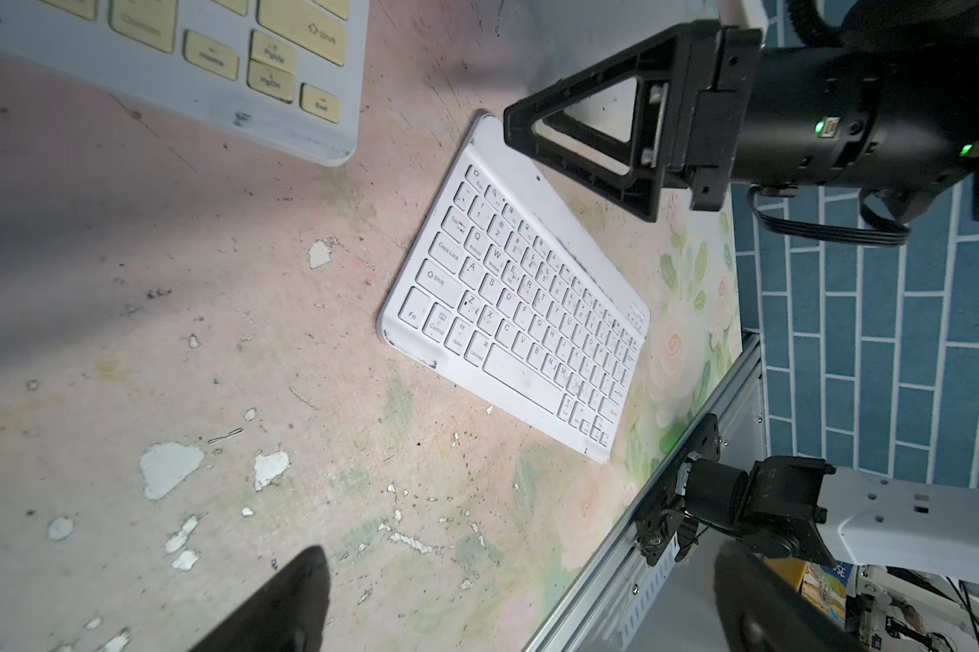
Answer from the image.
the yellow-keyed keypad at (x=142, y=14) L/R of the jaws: Left
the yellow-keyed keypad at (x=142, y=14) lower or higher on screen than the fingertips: Higher
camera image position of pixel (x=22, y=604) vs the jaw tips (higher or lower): Lower
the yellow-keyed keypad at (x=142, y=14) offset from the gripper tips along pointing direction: 74 millimetres
